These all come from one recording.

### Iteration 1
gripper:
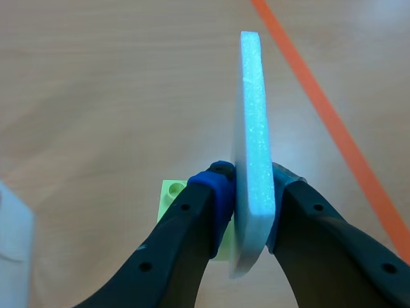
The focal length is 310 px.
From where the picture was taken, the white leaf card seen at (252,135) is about 3.5 inches away.

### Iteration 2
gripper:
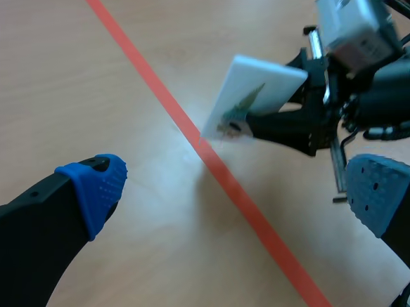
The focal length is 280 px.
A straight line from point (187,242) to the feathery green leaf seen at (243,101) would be 5.7 inches long.
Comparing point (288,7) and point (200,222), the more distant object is point (288,7).
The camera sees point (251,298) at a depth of 9.9 inches.

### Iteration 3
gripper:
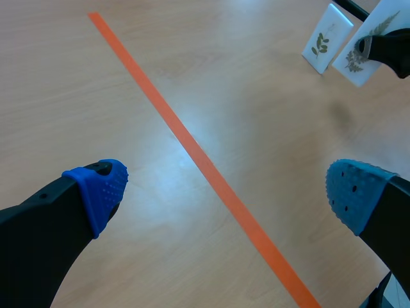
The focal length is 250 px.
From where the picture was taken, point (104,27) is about 17.0 inches away.
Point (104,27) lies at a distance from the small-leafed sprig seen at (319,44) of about 14.9 inches.
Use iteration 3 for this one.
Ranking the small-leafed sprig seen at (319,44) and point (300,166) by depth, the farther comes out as the small-leafed sprig seen at (319,44).
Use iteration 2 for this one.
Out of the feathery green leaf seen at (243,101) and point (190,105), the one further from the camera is point (190,105).
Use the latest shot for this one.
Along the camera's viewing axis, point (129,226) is 10.5 inches out.
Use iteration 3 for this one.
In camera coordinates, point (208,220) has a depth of 11.2 inches.
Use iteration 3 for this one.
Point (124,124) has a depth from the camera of 13.2 inches.
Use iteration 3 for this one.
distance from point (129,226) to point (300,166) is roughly 9.2 inches
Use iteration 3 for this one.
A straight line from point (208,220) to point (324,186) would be 6.4 inches long.
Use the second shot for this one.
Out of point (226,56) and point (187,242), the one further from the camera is point (226,56).
